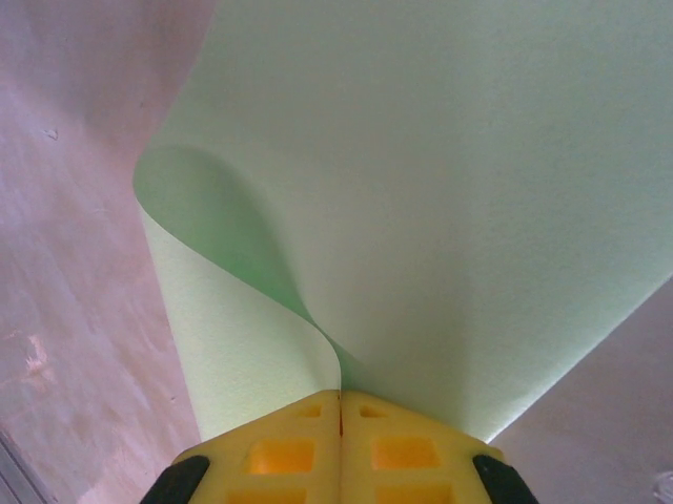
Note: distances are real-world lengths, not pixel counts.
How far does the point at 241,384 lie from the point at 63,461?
139 millimetres

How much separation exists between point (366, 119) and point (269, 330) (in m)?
0.05

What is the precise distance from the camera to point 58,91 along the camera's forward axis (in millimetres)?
127

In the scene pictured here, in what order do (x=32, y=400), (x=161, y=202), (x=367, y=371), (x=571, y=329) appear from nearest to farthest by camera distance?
(x=571, y=329) < (x=367, y=371) < (x=161, y=202) < (x=32, y=400)

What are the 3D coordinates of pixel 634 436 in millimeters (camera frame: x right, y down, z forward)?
(47, 29, 65)

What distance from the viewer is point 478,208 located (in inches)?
2.75

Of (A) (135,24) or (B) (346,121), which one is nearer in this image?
(B) (346,121)

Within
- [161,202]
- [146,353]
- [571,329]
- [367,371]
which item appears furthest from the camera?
[146,353]

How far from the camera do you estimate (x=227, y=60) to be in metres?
0.09

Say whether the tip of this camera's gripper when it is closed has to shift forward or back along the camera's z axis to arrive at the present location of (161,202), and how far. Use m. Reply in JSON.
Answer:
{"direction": "forward", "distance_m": 0.018}

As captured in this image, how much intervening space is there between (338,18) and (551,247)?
5.5cm

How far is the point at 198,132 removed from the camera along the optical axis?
10.0cm

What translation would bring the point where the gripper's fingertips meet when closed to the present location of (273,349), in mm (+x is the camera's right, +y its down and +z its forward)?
(-16, -13, 7)

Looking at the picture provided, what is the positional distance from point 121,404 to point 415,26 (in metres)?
0.15

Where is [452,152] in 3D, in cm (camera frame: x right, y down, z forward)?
(2.0, -1.8, 7.0)

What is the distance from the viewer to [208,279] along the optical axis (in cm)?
10.8

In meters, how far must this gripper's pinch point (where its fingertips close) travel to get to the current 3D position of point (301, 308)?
0.03

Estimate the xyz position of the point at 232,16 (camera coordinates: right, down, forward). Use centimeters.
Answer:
(-2.2, -5.2, 8.8)

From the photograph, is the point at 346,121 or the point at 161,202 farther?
the point at 161,202

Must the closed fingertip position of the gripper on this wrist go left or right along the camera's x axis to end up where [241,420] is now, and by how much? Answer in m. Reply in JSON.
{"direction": "left", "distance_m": 0.026}

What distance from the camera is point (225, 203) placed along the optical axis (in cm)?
9.9

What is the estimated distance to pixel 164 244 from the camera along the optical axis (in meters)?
0.12

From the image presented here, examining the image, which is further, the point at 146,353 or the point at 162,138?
the point at 146,353

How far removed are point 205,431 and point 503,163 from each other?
0.11m

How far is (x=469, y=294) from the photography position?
0.241 feet

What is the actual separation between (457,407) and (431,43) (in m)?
0.07

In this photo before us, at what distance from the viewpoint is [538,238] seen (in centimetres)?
6.6
